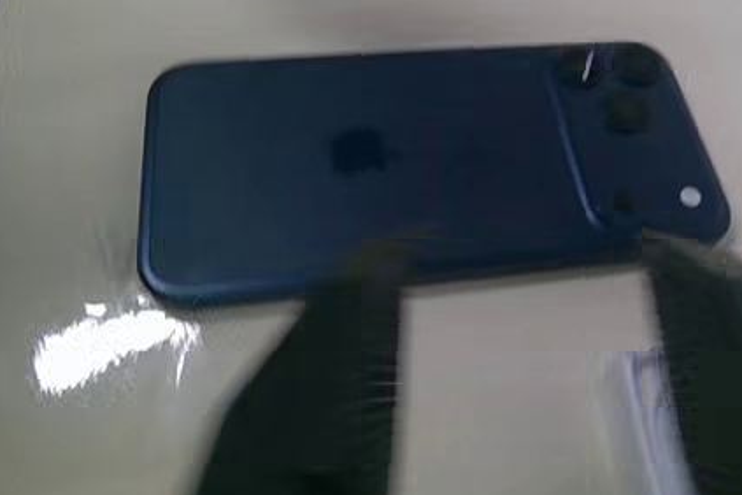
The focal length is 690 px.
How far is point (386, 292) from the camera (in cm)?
8.7
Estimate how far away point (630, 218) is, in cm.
19.0
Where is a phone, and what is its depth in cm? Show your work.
Location: (514, 158)
Endpoints: (143, 188), (700, 142)
Size in pixels = √((700 - 143)² + (188 - 142)²) = 559 px
Physical size ≈ 15.7 cm
Distance = focal length · physical size / size in pixels = 690 · 15.7 / 559 = 19.4 cm
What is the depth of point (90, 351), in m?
0.17
